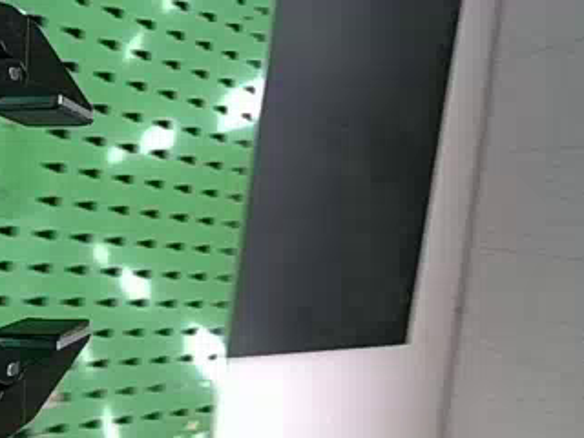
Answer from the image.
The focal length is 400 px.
[request] Depth estimate for the spot at pixel (387, 238), please.
[reply] 105.3cm
[request] Please compare the spot at pixel (64, 254) and the spot at pixel (411, 409) and say which is nearer to the camera.
[reply] the spot at pixel (64, 254)
[request] What's the distance from my viewpoint to the spot at pixel (464, 296)?
[reply] 129.0cm
[request] Camera distance of the spot at pixel (491, 331)?
[reply] 121.2cm
[request] What is the distance between the camera and the spot at pixel (484, 281)?
[reply] 124.6cm
[request] Estimate how far from the lens the spot at pixel (561, 110) is.
[reply] 113.7cm
